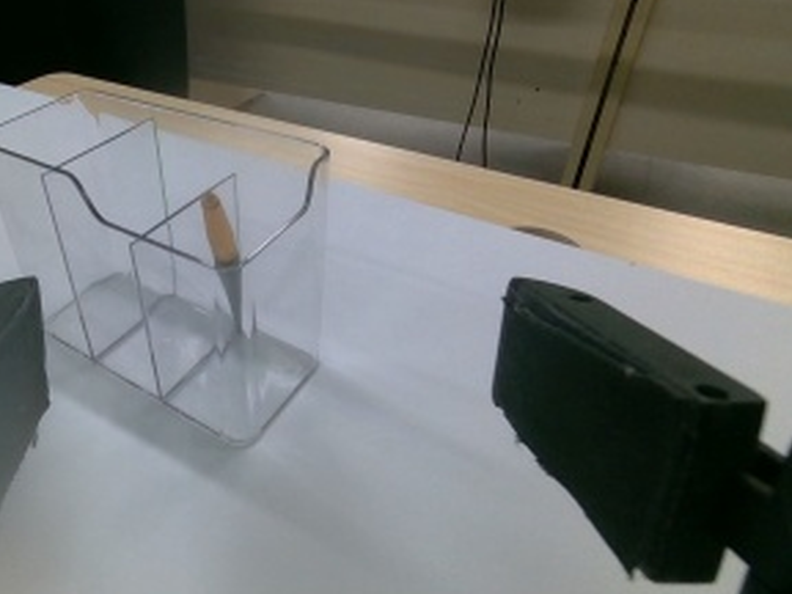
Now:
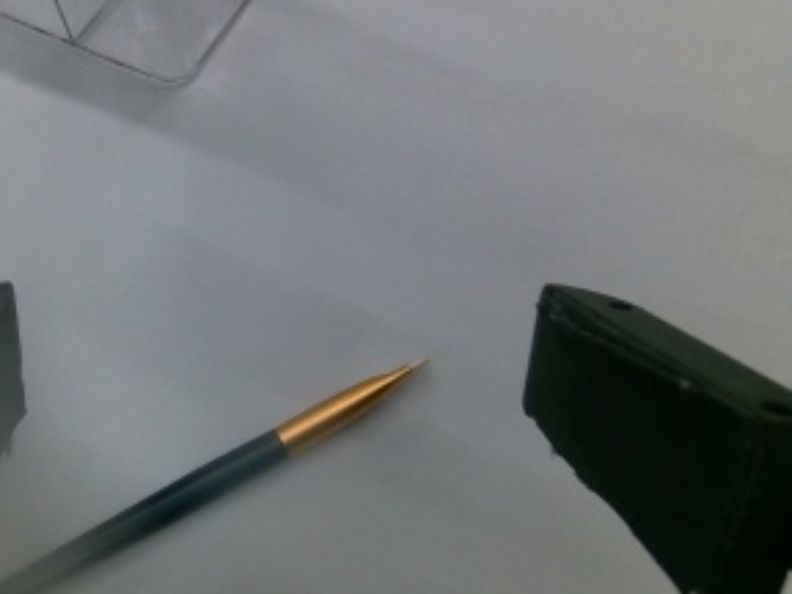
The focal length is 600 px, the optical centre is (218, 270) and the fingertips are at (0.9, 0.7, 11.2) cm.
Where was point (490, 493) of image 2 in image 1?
out of view
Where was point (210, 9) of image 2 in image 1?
[274, 384]
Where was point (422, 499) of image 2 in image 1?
out of view
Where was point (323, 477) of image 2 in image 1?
out of view
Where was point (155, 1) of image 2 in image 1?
[232, 372]
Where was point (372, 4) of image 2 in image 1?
[406, 393]
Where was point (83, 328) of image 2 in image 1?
out of view
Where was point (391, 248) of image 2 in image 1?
out of view
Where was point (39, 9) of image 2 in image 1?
[139, 368]
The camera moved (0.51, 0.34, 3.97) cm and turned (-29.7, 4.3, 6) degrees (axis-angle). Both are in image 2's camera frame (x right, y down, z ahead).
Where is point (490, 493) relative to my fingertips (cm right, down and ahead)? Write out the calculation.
Same point in image 1: out of view, so can't triangulate
Estimated depth ≈ 13.5 cm
Right of the camera = (x − centre x) × depth / focal length = (490 − 218) × 13.5 / 600 = 6.1 cm
Down from the camera = (y − centre y) × depth / focal length = (493 − 270) × 13.5 / 600 = 5.0 cm
Offset = (right, down, depth) − fingertips = (6.1, 5.0, 13.5) − (0.9, 0.7, 11.2) = (5.2, 4.3, 2.3) cm
Between the fingers? no
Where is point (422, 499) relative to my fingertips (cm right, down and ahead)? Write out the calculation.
Same point in image 1: out of view, so can't triangulate
Estimated depth ≈ 13.6 cm
Right of the camera = (x − centre x) × depth / focal length = (422 − 218) × 13.6 / 600 = 4.6 cm
Down from the camera = (y − centre y) × depth / focal length = (499 − 270) × 13.6 / 600 = 5.2 cm
Offset = (right, down, depth) − fingertips = (4.6, 5.2, 13.6) − (0.9, 0.7, 11.2) = (3.7, 4.5, 2.4) cm
Between the fingers? no
